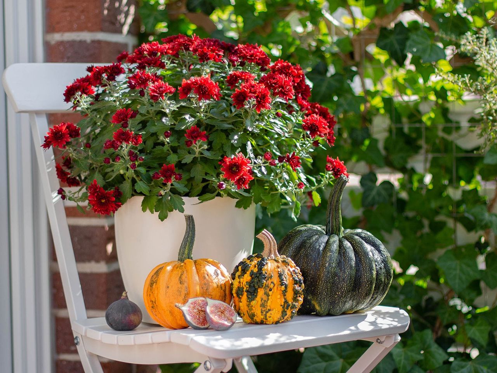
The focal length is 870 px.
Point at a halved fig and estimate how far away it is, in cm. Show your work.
Location: (219, 314)
Edges: (205, 298), (232, 326)
Size in the image = sqrt((232 - 205)**2 + (326 - 298)**2) = 39 px
Actual size ~ 4.6 cm
Depth = focal length * actual size / size in the image = 870 * 4.6 / 39 = 102.6 cm
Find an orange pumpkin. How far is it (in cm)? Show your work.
Location: (184, 283)
Edges: (151, 316), (207, 259)
Size in the image = sqrt((207 - 151)**2 + (316 - 259)**2) = 80 px
Actual size ~ 10.0 cm
Depth = focal length * actual size / size in the image = 870 * 10.0 / 80 = 108.8 cm
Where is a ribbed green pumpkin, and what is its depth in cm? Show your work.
Location: (338, 264)
Edges: (330, 194), (360, 310)
Size in the image = sqrt((360 - 330)**2 + (310 - 194)**2) = 120 px
Actual size ~ 15.7 cm
Depth = focal length * actual size / size in the image = 870 * 15.7 / 120 = 113.8 cm
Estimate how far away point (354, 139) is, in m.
1.721
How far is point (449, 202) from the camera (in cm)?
170.2
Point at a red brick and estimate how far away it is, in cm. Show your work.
Location: (84, 51)
Edges: (47, 52), (127, 48)
Size in the image = sqrt((127 - 47)**2 + (52 - 48)**2) = 80 px
Actual size ~ 14.0 cm
Depth = focal length * actual size / size in the image = 870 * 14.0 / 80 = 152.2 cm
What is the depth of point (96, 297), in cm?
153.1
